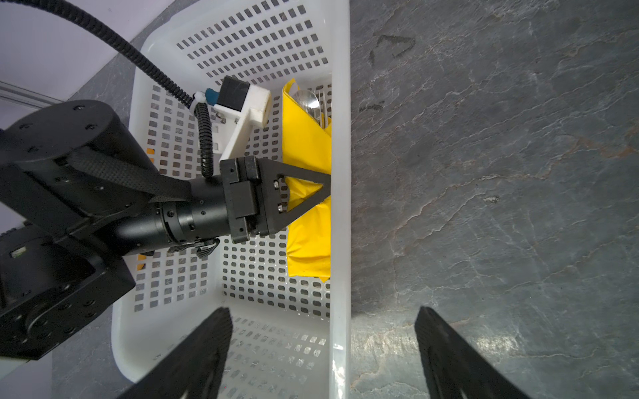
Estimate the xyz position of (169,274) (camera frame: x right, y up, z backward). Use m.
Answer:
(-0.186, -0.094, -0.271)

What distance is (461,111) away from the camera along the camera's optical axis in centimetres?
21.4

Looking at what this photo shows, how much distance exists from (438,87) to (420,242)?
0.146m

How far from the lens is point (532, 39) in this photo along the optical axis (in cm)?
19.6

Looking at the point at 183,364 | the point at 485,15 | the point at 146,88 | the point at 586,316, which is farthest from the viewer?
the point at 146,88

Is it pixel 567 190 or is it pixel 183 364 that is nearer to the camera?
pixel 183 364

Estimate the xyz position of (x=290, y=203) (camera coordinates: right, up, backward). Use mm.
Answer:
(-32, -11, -224)

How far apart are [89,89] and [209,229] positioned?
2.234 ft

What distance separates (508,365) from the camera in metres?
0.183

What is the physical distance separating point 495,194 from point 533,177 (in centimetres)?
3.0

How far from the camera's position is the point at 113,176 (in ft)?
0.431

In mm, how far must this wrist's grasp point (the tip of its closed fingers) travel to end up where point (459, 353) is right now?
50

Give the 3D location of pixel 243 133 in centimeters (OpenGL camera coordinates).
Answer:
(-7.3, 5.1, -20.6)

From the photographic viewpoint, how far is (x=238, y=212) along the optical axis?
17.6 cm

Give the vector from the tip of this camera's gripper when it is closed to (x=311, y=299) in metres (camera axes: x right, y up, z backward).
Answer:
(-0.012, -0.066, -0.165)

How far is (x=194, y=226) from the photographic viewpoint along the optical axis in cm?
18.3

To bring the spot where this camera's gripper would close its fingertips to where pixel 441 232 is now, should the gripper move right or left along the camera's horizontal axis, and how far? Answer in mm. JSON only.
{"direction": "right", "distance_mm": 113}

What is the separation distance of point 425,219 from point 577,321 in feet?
0.408

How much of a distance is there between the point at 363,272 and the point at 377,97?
7.03 inches

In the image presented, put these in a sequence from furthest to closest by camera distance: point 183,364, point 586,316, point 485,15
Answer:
1. point 485,15
2. point 586,316
3. point 183,364

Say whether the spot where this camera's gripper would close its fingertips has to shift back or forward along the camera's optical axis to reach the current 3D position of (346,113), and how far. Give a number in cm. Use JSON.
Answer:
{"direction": "forward", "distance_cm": 5.5}

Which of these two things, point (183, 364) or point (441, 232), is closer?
point (183, 364)

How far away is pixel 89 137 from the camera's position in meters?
0.127

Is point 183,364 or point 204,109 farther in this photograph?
point 204,109

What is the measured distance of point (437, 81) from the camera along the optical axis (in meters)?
0.224

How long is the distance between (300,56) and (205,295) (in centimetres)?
31.0

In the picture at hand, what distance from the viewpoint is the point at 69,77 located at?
1.930 ft
